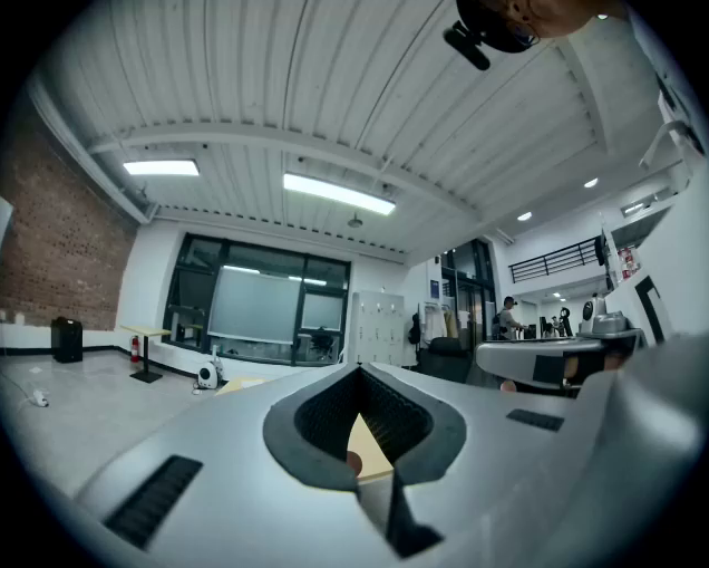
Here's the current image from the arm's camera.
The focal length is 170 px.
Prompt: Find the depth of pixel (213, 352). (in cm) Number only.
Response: 219.7

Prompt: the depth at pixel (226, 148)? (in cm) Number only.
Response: 124.6

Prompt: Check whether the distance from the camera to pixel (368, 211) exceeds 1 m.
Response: yes

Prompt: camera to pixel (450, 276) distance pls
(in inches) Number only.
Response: 177.4

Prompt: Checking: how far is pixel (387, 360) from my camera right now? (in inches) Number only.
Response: 103.2

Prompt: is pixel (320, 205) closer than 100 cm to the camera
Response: no

